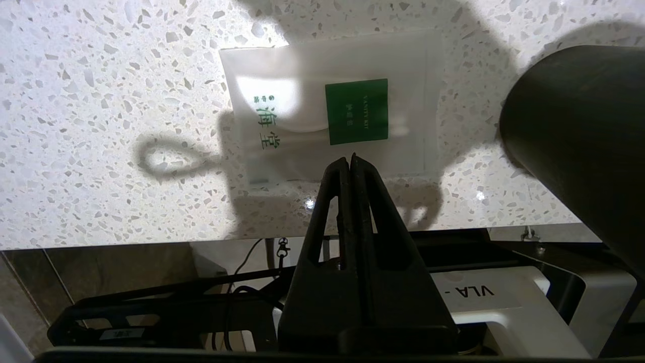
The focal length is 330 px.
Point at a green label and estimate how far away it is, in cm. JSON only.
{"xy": [332, 106], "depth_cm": 15.3}
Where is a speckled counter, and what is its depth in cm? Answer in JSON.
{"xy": [75, 101], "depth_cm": 15.4}
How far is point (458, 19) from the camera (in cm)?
14.4
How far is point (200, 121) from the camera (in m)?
0.161
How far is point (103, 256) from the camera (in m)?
0.757
